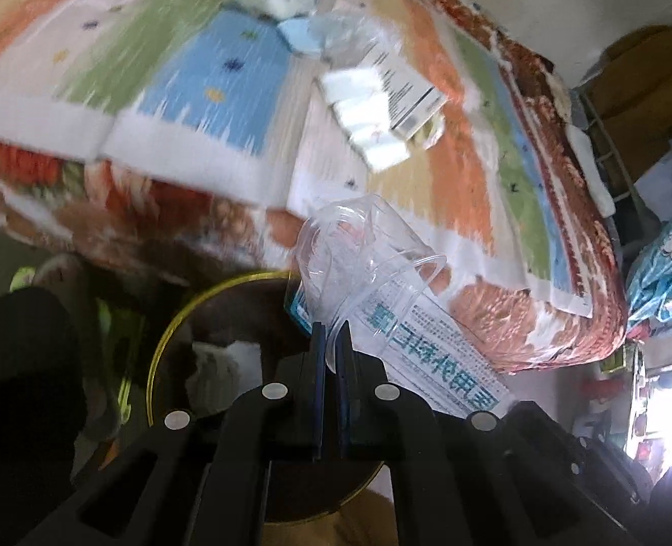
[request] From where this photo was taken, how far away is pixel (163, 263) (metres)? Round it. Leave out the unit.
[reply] 0.28
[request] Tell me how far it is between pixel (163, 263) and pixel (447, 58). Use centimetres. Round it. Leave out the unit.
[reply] 64
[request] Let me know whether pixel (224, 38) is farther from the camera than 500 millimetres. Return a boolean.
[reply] False
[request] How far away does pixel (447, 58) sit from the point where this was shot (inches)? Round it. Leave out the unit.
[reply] 20
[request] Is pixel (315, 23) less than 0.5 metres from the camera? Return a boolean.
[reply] True
